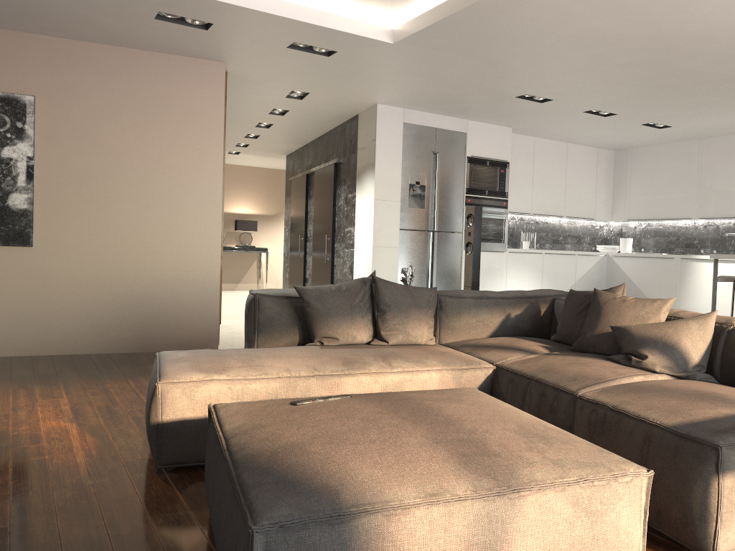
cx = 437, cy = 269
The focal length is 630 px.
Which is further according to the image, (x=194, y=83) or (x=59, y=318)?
(x=194, y=83)

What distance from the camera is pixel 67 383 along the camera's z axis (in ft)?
13.3

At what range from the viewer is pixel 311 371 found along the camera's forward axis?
2.78 metres

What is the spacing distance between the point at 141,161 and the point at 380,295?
2.98 metres

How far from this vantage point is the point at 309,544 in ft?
4.27

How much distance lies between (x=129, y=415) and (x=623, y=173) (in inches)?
297

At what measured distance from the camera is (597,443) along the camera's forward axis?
237cm

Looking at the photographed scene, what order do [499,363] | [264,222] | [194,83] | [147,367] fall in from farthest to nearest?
[264,222], [194,83], [147,367], [499,363]

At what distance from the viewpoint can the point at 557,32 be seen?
4.43 meters

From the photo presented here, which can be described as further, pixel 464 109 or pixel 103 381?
pixel 464 109

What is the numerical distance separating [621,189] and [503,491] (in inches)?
325

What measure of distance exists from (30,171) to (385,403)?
427cm

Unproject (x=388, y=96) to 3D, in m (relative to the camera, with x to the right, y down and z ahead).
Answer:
(-0.49, -1.77, 6.47)

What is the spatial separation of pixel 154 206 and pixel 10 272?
3.80 feet

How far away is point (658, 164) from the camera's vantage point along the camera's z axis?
8.65 meters

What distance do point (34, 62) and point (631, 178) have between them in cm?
721

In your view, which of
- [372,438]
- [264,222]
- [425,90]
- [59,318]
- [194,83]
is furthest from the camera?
[264,222]

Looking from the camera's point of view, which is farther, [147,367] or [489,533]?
[147,367]

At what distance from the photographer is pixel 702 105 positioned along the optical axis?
6.34 meters

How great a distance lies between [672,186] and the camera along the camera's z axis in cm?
846

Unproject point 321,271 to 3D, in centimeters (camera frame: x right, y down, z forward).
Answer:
(-157, 3, 859)

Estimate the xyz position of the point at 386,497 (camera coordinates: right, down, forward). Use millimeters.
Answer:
(-113, 510, 1408)

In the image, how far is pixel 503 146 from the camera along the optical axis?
779cm
